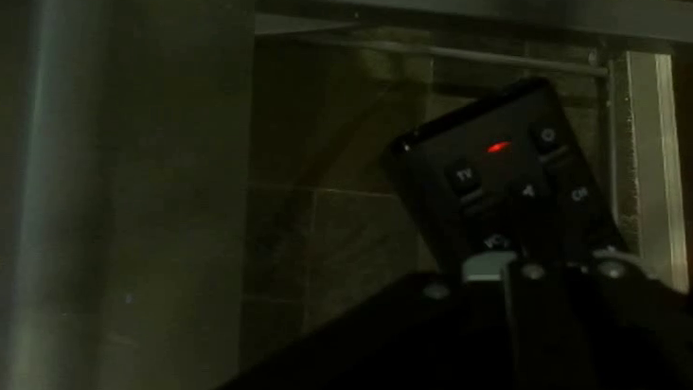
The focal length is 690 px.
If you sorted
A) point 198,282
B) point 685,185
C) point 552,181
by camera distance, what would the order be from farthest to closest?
1. point 685,185
2. point 198,282
3. point 552,181

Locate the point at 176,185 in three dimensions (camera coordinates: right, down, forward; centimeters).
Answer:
(-4.8, -0.3, 20.3)

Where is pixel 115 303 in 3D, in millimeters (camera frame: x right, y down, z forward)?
(-62, 29, 196)

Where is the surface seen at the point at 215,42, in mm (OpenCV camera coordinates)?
(-39, -46, 210)

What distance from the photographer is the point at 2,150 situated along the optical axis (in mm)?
190

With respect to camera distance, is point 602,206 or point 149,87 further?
point 149,87

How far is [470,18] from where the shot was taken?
229 millimetres

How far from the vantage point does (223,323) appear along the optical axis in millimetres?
201

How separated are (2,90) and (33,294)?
0.179 ft

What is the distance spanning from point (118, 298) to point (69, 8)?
0.269 feet

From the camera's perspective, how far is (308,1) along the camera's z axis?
0.218m

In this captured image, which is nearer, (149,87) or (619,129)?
(149,87)

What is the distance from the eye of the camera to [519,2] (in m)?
0.232

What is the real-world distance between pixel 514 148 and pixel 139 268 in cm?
10.7

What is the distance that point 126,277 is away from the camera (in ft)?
0.648

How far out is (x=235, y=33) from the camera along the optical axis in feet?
0.695

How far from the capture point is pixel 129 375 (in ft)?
0.639

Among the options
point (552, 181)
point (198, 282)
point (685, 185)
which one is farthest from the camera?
point (685, 185)

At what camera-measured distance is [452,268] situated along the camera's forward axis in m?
0.172

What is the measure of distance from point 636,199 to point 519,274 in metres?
0.992

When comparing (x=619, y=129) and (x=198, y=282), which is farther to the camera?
(x=619, y=129)

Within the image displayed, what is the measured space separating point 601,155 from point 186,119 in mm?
933

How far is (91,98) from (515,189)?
119 mm
